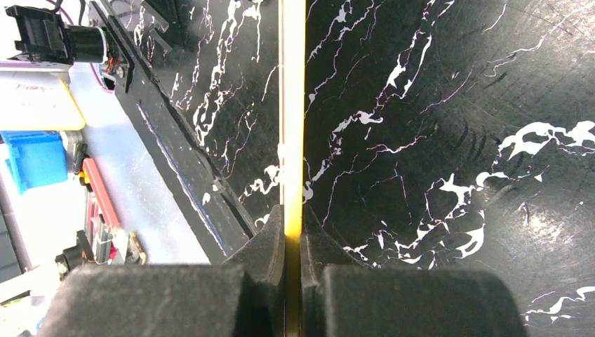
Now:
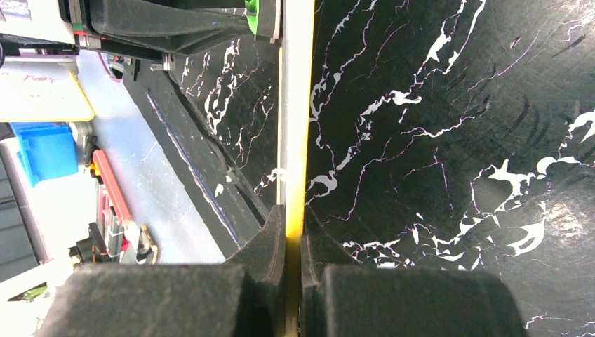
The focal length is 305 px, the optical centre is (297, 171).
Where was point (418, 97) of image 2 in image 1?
[380, 118]
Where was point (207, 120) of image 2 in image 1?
[195, 132]
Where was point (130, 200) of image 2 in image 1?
[119, 208]
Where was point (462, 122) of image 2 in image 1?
[416, 140]
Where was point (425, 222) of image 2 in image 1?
[389, 228]
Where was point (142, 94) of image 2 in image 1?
[134, 106]
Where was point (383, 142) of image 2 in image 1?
[352, 157]
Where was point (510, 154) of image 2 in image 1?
[455, 169]
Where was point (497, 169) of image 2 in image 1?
[445, 182]
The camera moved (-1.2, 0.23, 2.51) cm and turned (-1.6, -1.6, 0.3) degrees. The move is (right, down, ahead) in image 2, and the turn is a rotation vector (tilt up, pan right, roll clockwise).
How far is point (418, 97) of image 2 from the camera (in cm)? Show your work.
Match in image 1: (380, 118)
Lens distortion: small
With the camera's turn undone = (380, 118) rotated by (1.6, 1.6, -0.3) degrees = (389, 108)
Shift in x = 389 - 418 = -29 px
Pixels from centre = 389 - 297 = 92 px
Depth = (focal length * move right - pixels from centre * move ahead) / shift = (305 * (-1.2) - 92 * 2.51) / (-29) = (-366 - 230.92) / (-29) = -596.92 / (-29) = 20.6 cm
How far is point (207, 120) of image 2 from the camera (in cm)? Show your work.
Match in image 1: (195, 132)
Lens distortion: small
With the camera's turn undone = (195, 132) rotated by (1.6, 1.6, -0.3) degrees = (204, 124)
Shift in y = 124 - 120 = 4 px, too small to triangulate
Depth by eye ≈ 40.2 cm
